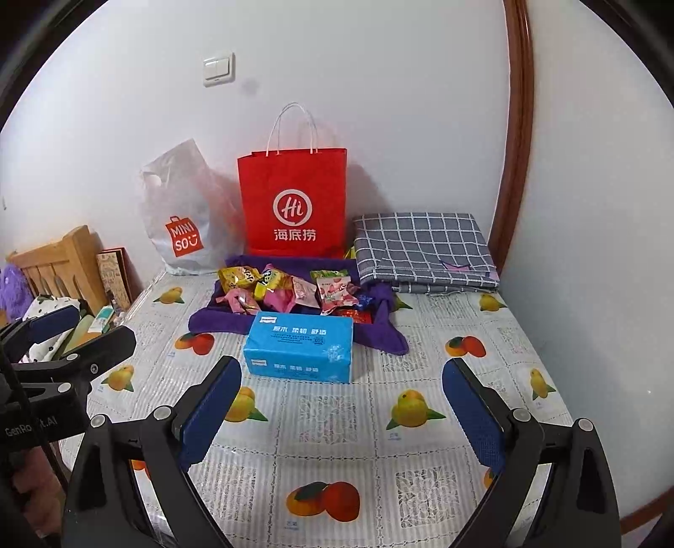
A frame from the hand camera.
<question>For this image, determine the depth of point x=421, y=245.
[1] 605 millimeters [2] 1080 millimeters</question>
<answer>[1]</answer>
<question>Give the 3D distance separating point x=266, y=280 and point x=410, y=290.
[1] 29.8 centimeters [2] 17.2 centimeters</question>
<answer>[1]</answer>
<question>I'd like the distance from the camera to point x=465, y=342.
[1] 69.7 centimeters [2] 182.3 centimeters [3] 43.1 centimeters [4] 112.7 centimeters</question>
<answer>[3]</answer>
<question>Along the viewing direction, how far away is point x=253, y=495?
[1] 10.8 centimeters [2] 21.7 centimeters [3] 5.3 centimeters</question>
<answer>[2]</answer>
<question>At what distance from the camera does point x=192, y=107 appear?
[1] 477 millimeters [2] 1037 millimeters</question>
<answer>[1]</answer>
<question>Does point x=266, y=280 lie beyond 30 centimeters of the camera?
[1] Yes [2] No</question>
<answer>[1]</answer>
